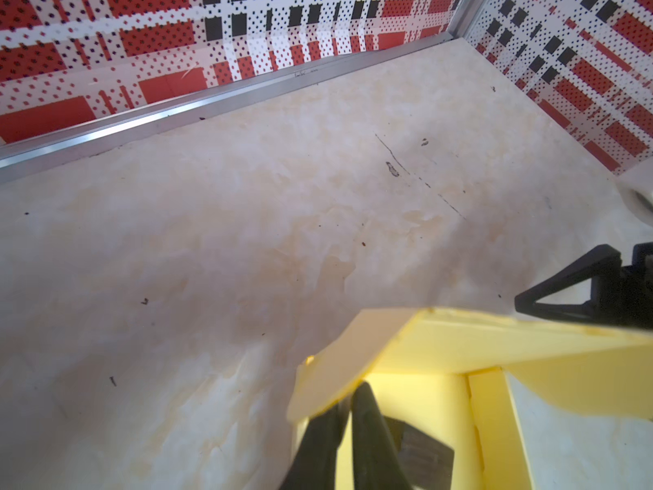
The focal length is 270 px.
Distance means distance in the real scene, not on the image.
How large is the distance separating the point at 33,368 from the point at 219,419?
0.370 feet

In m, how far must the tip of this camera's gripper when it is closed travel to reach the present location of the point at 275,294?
0.142

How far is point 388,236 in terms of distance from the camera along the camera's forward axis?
0.278 meters

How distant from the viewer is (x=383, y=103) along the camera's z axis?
370 millimetres

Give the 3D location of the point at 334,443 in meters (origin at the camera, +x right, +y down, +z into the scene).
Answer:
(0.002, 0.047, 0.070)

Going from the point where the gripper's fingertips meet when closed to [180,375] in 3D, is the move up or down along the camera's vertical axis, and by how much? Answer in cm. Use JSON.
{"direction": "down", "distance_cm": 3.1}

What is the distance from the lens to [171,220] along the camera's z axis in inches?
9.30

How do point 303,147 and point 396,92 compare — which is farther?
point 396,92

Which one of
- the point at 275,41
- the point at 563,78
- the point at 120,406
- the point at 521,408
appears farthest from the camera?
the point at 563,78

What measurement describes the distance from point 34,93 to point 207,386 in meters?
0.273

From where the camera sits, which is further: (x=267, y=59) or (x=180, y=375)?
(x=267, y=59)

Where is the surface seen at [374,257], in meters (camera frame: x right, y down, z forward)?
(0.048, 0.011, 0.264)

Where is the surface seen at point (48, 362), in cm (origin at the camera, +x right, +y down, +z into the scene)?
(-16.9, 6.7, 18.2)

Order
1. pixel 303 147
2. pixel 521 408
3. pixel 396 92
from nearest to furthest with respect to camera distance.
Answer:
pixel 521 408 → pixel 303 147 → pixel 396 92

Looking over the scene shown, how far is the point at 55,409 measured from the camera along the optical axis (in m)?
0.173

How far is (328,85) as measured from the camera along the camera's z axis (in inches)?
14.07

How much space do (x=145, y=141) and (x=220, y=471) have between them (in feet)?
0.835

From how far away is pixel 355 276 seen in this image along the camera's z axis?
0.251m

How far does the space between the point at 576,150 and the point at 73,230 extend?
26.11 inches

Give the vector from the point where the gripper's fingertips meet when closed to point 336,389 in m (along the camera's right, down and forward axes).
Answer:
(-0.003, -0.009, -0.010)

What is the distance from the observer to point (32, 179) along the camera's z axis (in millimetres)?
226

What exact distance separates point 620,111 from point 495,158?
29.5 centimetres

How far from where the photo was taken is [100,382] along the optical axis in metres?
0.182

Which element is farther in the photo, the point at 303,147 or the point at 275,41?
the point at 275,41

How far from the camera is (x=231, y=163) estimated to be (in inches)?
10.76

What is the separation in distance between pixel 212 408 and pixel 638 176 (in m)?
0.291

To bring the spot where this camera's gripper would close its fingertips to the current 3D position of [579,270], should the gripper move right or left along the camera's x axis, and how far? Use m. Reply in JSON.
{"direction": "right", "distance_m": 0.192}
